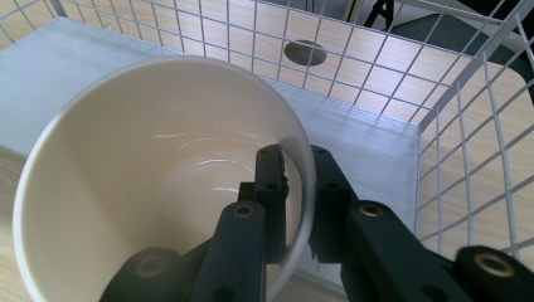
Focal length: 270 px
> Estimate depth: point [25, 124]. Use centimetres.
21.2 centimetres.
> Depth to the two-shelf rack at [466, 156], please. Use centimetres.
16.1 centimetres.
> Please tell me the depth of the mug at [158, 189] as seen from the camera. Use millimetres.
173 millimetres.
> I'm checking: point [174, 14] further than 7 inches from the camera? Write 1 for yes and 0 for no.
1
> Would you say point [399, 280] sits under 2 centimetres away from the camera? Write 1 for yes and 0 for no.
0
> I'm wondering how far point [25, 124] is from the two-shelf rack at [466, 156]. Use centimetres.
31.2 centimetres.
